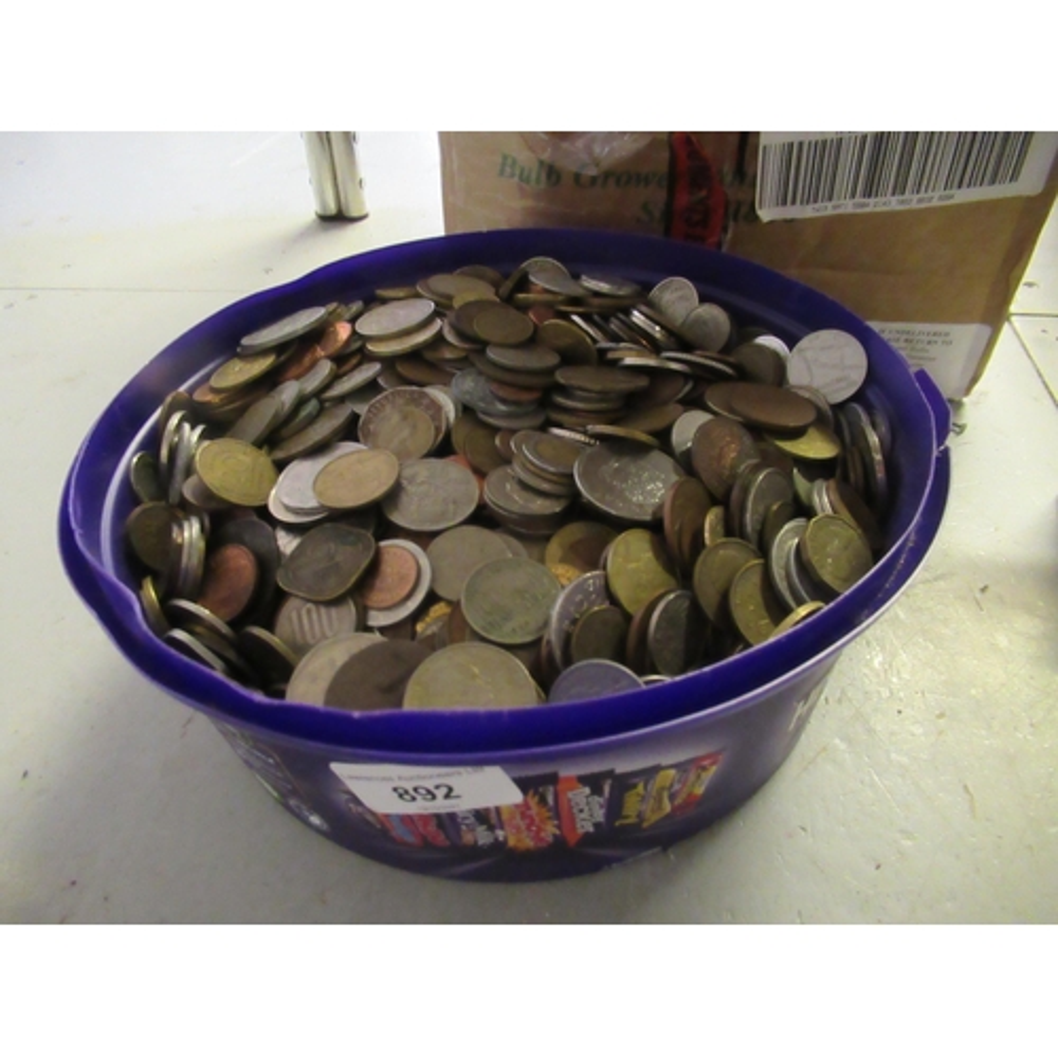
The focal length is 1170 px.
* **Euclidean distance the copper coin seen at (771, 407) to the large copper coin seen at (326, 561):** 13 cm
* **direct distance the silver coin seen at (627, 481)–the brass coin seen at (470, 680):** 8 cm
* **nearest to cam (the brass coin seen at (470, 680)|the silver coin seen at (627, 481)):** the brass coin
